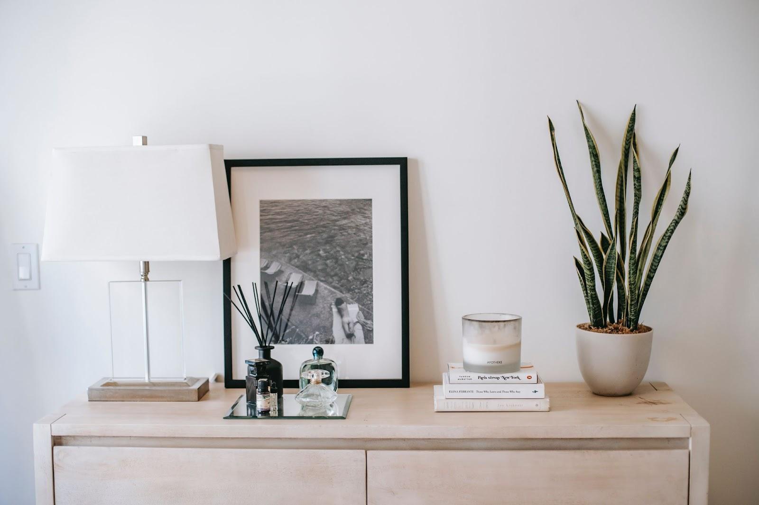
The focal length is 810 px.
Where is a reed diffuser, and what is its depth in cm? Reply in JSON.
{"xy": [267, 321], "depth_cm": 187.3}
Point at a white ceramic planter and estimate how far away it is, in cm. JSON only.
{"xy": [613, 360], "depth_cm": 172.0}
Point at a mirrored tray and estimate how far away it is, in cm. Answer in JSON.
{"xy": [292, 410], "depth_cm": 170.1}
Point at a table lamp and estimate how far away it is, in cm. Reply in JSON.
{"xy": [142, 232], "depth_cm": 170.1}
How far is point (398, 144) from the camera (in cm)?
188.6
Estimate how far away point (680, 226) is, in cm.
186.2
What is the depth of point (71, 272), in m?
1.956
